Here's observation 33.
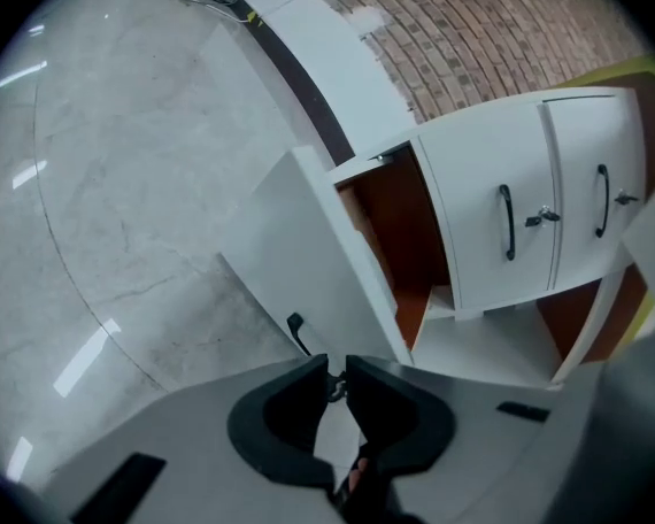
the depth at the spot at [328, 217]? 0.07 meters
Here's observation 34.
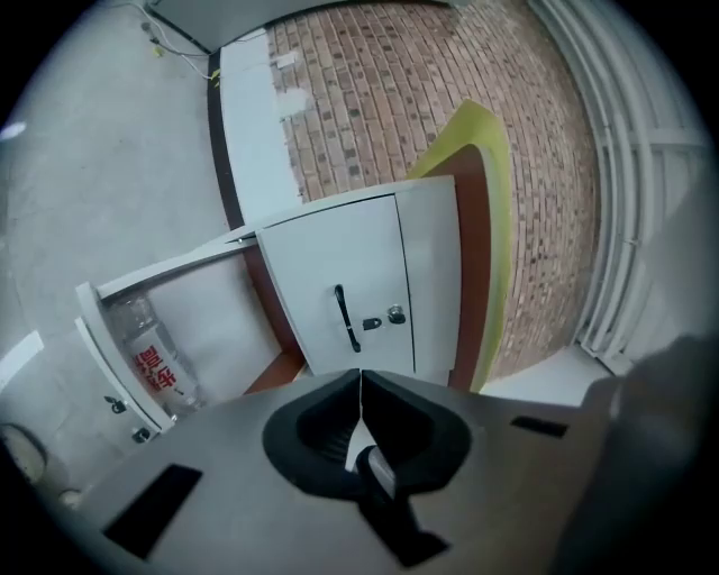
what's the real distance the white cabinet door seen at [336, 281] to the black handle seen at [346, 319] 0.05 meters
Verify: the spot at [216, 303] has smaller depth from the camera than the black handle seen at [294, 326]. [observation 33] no
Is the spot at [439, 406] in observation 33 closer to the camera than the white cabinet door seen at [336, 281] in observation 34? yes
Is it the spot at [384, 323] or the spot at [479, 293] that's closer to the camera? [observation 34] the spot at [479, 293]
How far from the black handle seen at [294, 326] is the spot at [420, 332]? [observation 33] 0.25 meters
